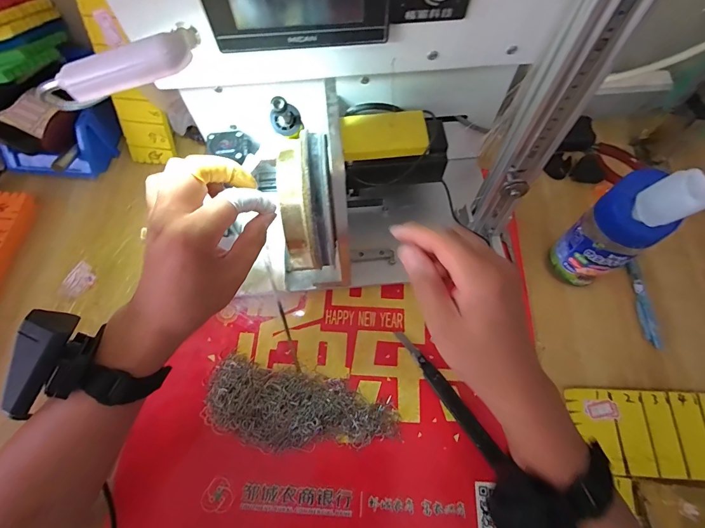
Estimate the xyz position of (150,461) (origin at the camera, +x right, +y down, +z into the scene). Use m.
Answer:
(-0.226, 0.220, 0.411)

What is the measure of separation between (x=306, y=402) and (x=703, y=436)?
15.88 inches

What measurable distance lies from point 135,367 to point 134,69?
20.7cm

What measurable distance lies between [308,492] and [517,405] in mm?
231

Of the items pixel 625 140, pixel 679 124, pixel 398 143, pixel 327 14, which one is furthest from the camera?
pixel 625 140

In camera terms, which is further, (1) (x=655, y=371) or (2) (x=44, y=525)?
(1) (x=655, y=371)

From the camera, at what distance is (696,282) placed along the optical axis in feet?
1.504

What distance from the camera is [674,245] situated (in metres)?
0.499

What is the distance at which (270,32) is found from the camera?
11.33 inches

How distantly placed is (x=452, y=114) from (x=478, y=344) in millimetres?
289

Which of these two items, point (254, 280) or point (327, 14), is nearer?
point (327, 14)

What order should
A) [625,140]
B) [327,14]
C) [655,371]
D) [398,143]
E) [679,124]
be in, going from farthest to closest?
[625,140] > [679,124] > [655,371] > [398,143] > [327,14]

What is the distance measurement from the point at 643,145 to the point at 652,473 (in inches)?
16.92

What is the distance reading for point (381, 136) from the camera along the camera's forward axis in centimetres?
37.0

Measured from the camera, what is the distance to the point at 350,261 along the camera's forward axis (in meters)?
0.449

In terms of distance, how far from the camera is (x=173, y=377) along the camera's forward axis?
427mm

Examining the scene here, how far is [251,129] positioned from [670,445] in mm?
561

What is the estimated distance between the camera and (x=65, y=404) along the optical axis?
292mm

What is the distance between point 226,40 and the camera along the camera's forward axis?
0.954ft

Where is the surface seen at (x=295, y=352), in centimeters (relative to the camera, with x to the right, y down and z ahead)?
(-6.5, 10.2, 42.4)

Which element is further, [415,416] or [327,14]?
[415,416]

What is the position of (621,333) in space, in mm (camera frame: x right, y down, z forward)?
(314, 81, 430)

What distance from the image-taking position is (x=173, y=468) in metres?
0.424
